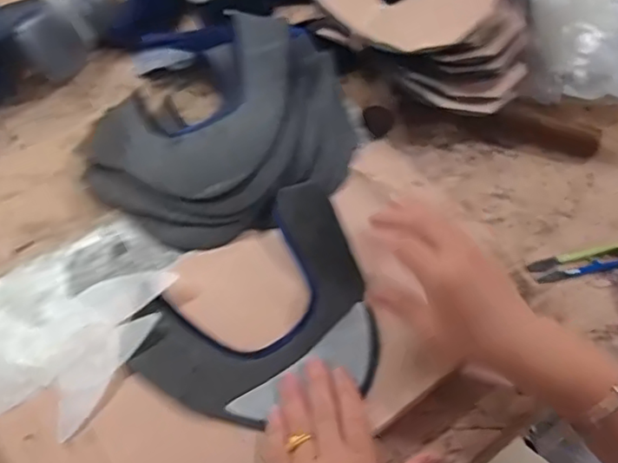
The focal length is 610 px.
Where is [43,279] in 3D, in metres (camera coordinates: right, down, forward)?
(-0.214, 0.042, 0.538)

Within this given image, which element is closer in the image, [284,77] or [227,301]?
[227,301]

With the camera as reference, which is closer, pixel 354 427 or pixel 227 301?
pixel 354 427

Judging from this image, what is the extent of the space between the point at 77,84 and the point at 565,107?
49.3 centimetres

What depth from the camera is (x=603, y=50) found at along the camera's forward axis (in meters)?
0.571

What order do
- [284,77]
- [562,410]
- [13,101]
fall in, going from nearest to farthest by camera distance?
[562,410]
[284,77]
[13,101]

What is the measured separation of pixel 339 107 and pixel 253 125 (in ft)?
0.278

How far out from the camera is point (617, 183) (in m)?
0.545

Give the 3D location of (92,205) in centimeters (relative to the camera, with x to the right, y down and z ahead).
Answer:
(-19.6, -2.2, 60.6)

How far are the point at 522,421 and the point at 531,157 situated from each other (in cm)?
25.5

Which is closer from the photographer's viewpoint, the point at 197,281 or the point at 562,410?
the point at 562,410

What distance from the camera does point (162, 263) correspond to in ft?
1.757

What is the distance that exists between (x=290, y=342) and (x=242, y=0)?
0.431 metres

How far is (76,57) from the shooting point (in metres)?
0.681

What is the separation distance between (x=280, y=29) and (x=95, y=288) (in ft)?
0.946

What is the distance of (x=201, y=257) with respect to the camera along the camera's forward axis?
52.0cm

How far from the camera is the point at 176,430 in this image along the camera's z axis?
455mm

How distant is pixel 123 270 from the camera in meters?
0.533

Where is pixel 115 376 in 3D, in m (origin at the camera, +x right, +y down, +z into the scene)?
(-0.144, 0.112, 0.482)

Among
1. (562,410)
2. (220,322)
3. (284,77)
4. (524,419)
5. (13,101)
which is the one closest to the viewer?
(562,410)

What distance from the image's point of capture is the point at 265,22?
0.606m

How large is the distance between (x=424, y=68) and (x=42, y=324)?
1.271 feet

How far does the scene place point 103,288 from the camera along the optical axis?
523 millimetres
